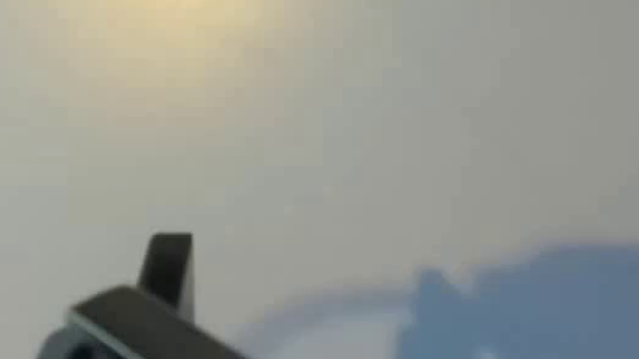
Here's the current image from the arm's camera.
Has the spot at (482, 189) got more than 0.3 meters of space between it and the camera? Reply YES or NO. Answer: YES.
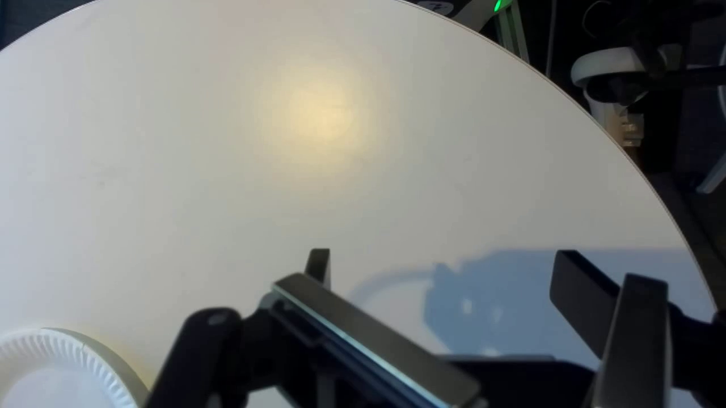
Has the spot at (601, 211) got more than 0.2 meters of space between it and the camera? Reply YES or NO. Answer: YES.
